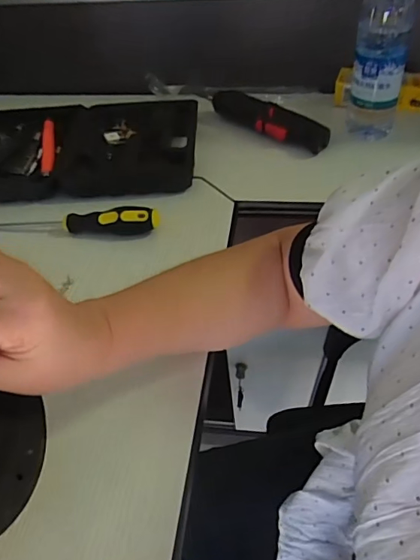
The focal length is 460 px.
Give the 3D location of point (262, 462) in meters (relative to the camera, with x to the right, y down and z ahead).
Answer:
(0.066, 0.226, 0.583)

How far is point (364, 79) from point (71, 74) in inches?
19.66

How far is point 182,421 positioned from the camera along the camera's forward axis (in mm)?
369

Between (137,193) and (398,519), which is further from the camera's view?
(137,193)

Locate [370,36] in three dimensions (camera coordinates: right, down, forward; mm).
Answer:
(192, -291, 530)

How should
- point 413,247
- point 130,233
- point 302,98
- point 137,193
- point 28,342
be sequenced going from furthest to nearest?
point 302,98 → point 137,193 → point 130,233 → point 413,247 → point 28,342

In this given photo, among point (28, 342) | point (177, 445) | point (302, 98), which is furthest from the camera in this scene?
point (302, 98)

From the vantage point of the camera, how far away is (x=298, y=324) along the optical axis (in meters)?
0.431

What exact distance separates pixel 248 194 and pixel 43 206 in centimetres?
25.4

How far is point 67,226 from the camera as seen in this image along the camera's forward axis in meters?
0.520

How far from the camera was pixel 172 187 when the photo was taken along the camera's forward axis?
1.858ft

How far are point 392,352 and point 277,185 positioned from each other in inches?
12.37

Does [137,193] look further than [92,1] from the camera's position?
No

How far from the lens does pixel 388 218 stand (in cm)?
32.1

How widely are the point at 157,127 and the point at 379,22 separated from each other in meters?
0.321

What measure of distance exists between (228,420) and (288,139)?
67.8cm

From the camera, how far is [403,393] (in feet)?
0.927

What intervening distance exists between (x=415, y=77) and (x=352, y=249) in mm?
460

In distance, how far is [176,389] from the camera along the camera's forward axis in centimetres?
38.3

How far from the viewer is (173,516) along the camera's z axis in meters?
0.324

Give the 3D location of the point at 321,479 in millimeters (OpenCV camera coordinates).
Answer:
(119, 212, 500)

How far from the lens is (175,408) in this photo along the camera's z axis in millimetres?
376
